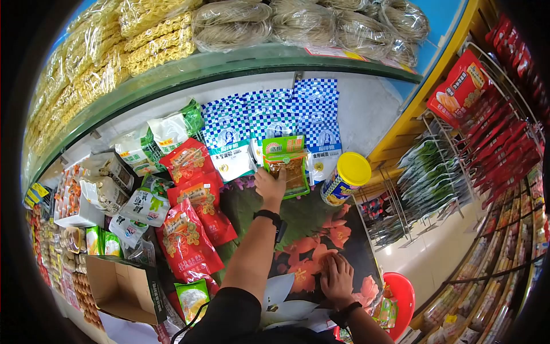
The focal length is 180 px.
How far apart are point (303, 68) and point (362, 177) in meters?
0.34

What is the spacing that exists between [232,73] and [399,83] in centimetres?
35.7

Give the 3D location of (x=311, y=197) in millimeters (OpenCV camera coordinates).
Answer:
(79, 84, 613)

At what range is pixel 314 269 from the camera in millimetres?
493

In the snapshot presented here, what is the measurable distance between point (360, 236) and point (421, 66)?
54.8cm

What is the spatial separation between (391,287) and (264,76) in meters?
1.25

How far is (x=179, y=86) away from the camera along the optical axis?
0.16 m

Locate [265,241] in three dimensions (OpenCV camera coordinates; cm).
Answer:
(-5.5, 15.9, 38.7)

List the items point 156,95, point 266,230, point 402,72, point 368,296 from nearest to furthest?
point 156,95 < point 402,72 < point 266,230 < point 368,296

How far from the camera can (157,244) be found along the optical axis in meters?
0.43

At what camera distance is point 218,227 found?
49.3 centimetres

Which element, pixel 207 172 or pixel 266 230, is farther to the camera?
pixel 207 172

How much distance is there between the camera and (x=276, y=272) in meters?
0.48

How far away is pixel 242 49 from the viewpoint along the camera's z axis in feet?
0.56

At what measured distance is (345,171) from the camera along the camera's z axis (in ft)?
1.47

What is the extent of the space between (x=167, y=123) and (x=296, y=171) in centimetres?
47.2

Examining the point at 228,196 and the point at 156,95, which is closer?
the point at 156,95

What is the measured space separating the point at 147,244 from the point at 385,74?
28.68 inches

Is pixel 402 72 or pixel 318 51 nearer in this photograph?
pixel 318 51

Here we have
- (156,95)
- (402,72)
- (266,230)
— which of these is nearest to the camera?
(156,95)

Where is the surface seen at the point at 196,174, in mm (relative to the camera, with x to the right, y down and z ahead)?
(-311, 4, 538)

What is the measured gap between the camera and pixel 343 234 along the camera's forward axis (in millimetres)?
559

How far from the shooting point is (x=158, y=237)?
44.5 centimetres
